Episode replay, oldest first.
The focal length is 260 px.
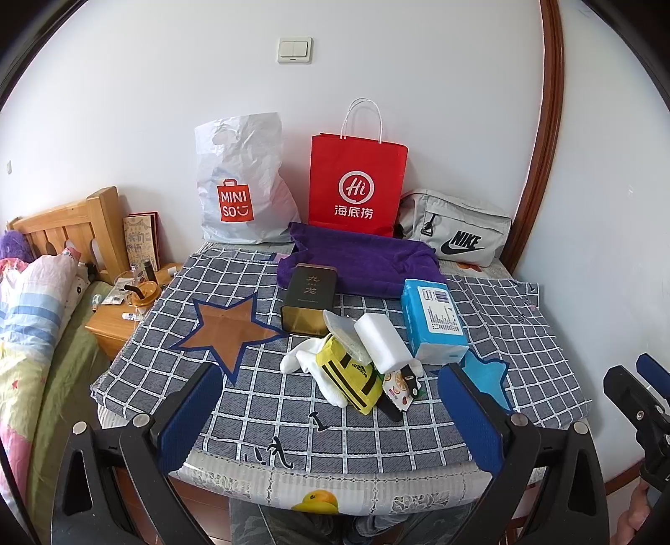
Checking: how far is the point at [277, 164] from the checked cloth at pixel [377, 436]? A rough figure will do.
54 centimeters
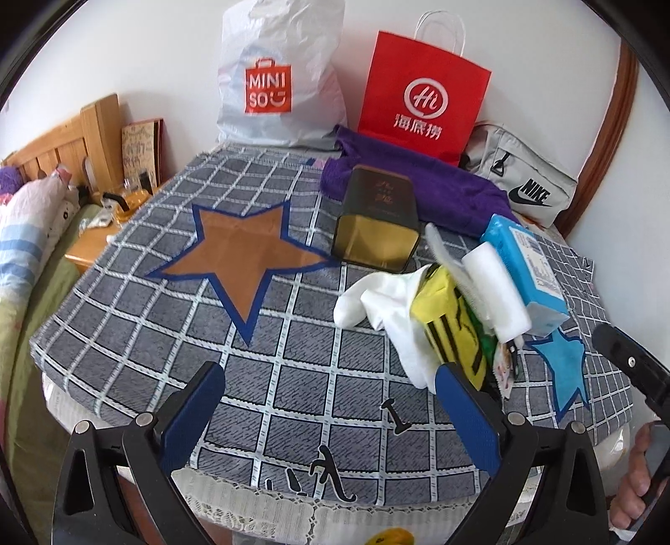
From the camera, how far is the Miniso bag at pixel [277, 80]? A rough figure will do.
30 centimeters
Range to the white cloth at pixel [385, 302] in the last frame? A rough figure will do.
21 centimeters
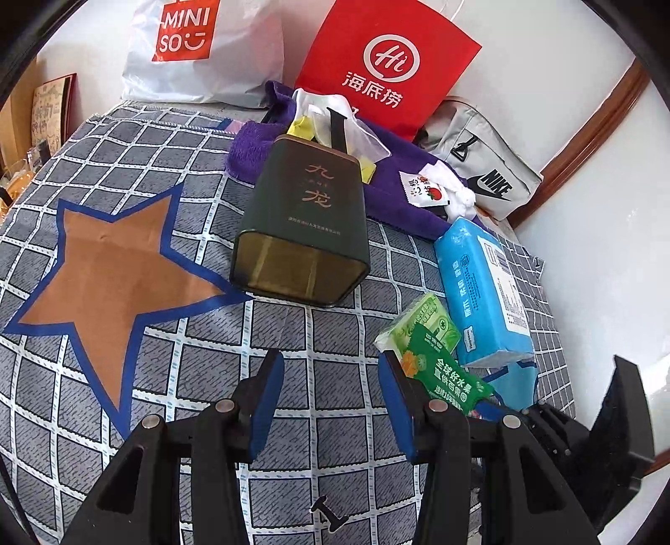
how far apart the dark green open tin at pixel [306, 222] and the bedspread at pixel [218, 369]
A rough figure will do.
10 centimeters
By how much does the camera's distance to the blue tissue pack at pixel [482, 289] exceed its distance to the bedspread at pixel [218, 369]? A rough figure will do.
8 centimeters
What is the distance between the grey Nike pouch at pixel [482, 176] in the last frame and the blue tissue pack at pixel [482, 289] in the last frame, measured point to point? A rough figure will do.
34 centimeters
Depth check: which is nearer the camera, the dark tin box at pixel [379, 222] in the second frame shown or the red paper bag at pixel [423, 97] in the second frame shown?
The dark tin box
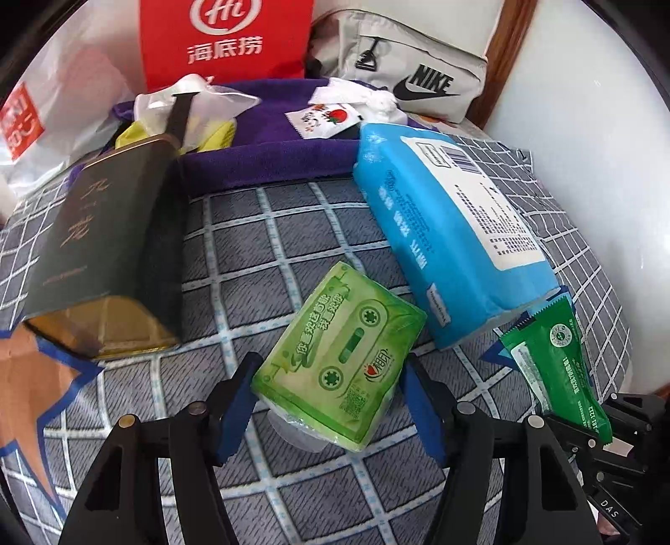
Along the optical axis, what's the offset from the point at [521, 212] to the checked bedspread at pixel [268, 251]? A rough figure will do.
-8 centimeters
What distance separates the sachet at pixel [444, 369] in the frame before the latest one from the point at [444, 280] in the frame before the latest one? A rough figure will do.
12 centimeters
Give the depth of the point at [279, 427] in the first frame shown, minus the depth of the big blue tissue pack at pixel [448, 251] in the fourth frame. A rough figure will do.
18 centimeters
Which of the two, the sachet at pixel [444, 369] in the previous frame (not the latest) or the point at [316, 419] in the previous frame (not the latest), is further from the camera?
The sachet at pixel [444, 369] in the previous frame (not the latest)
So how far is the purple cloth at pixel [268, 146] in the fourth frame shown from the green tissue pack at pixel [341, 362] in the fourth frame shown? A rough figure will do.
15 centimeters
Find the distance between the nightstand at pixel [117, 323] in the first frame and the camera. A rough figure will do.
57 centimeters
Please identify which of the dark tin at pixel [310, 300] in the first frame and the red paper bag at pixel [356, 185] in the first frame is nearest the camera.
The dark tin
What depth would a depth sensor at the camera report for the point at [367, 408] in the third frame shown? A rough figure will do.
17 centimeters
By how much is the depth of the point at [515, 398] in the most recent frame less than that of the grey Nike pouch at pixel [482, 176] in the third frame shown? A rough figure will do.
28 centimeters
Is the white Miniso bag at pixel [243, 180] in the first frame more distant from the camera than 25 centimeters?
Yes
